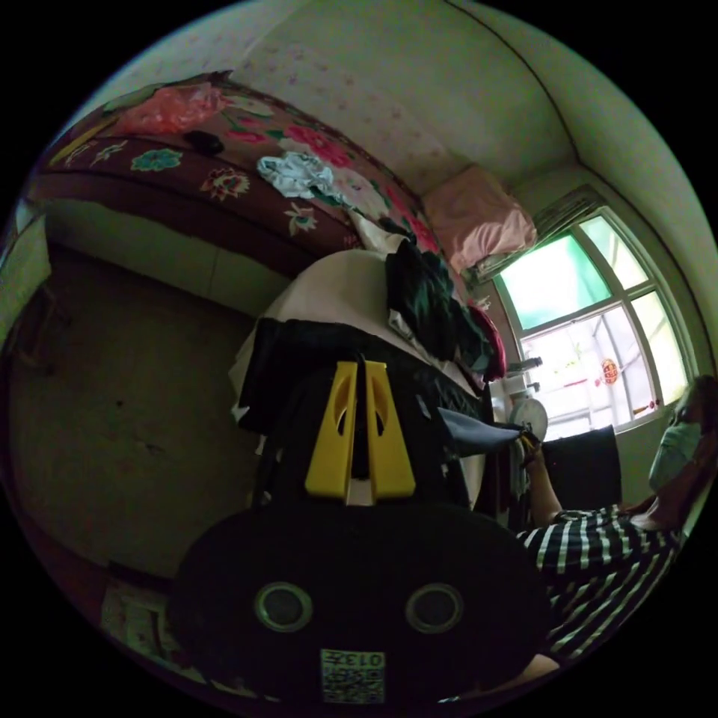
[request] Quick one: depth of the spot at pixel <479, 235>?
[reply] Around 1.96 m.
[request] Quick one: depth of the spot at pixel <219, 415>?
[reply] Around 1.12 m.
[request] Quick one: depth of the spot at pixel <468, 216>?
[reply] Around 1.98 m.
[request] Quick one: depth of the spot at pixel <345, 240>?
[reply] Around 0.92 m.
[request] Quick one: depth of the spot at pixel <535, 409>?
[reply] Around 1.53 m.
[request] Quick one: depth of the spot at pixel <267, 235>?
[reply] Around 0.69 m.
